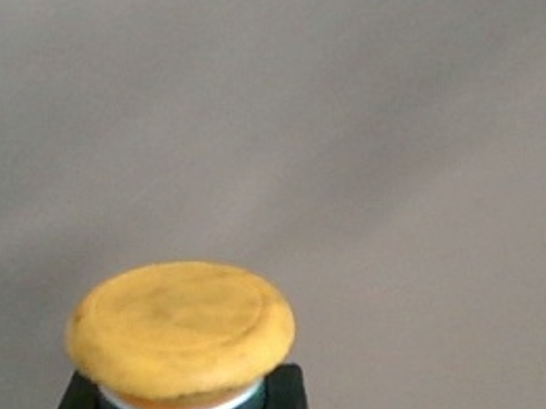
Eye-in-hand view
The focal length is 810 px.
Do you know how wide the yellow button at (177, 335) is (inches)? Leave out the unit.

1.4

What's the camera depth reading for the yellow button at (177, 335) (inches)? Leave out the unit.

5.0

